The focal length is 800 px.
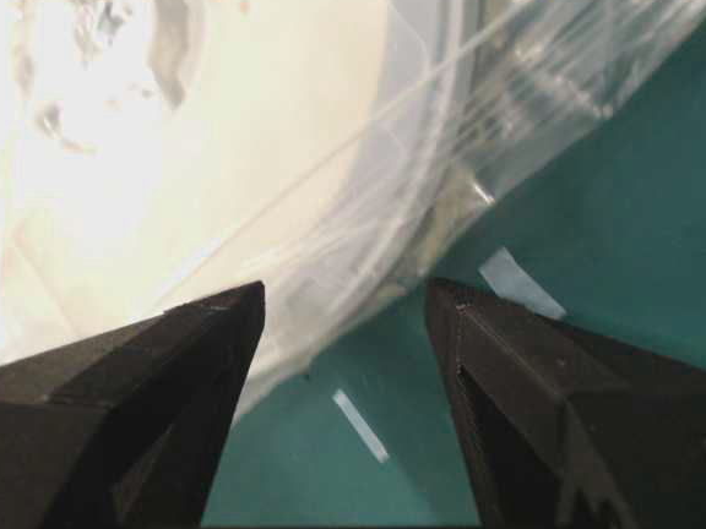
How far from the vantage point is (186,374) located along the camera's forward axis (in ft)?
0.376

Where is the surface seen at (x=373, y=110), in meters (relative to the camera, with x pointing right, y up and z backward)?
(0.004, 0.030, -0.158)

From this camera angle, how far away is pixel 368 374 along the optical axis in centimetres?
16.8

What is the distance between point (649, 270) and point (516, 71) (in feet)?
0.145

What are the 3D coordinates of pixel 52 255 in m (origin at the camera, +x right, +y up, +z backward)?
(-0.073, 0.002, -0.193)

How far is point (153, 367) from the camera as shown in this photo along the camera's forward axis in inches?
4.04

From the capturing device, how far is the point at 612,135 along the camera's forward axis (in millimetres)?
147

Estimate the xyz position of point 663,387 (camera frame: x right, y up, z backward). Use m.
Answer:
(0.034, -0.013, -0.087)

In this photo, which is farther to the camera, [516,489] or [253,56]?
[253,56]

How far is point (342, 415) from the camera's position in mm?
171

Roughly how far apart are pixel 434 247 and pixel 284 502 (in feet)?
0.218

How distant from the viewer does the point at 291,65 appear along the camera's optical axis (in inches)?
6.47

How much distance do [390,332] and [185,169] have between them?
0.058m

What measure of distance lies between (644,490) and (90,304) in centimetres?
14.5

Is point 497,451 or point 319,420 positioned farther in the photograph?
point 319,420

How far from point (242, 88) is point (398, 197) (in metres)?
0.042

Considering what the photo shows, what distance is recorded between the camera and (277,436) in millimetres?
177

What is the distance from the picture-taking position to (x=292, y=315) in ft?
0.552

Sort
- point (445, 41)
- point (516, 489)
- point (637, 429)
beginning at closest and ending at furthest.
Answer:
point (637, 429), point (516, 489), point (445, 41)

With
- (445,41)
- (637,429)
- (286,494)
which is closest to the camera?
(637,429)

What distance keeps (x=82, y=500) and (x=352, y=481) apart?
0.327ft

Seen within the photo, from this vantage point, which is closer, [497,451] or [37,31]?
[497,451]

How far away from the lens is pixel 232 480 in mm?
182
